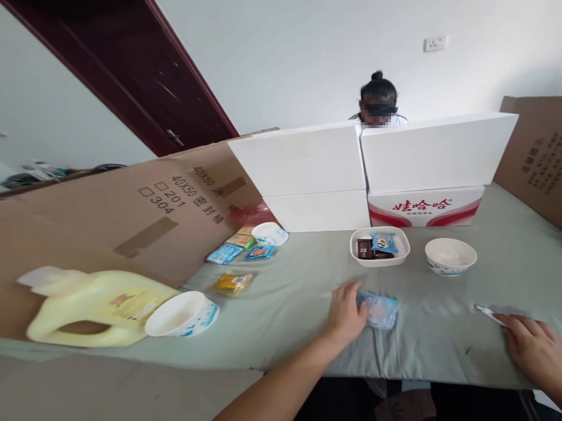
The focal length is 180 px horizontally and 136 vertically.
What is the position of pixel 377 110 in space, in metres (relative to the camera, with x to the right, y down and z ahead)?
(0.460, -0.663, 0.824)

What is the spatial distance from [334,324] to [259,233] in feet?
1.511

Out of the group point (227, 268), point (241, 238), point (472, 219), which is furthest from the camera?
point (241, 238)

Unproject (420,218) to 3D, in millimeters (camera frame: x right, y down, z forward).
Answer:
(453, 37, 500)

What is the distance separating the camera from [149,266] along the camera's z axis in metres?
0.683

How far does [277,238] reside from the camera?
2.370 feet

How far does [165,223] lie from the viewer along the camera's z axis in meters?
0.725

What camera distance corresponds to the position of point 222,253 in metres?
0.777

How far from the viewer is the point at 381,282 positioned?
421mm

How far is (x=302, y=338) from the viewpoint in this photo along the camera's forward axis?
38.8 centimetres

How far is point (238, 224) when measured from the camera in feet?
3.048

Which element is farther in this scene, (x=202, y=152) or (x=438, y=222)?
(x=202, y=152)

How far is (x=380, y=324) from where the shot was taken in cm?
32.9

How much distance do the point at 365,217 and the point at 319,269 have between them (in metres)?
0.262

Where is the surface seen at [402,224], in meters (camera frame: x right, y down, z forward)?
(0.421, 0.066, 0.556)

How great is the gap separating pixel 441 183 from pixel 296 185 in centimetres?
42.8

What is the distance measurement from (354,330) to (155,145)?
250.6 cm

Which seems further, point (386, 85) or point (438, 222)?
point (386, 85)

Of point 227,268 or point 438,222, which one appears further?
point 227,268

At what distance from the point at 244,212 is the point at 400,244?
2.279 ft

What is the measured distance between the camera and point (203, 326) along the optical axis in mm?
532

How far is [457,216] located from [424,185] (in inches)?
7.85

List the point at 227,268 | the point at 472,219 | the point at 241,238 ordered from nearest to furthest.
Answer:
the point at 472,219 → the point at 227,268 → the point at 241,238
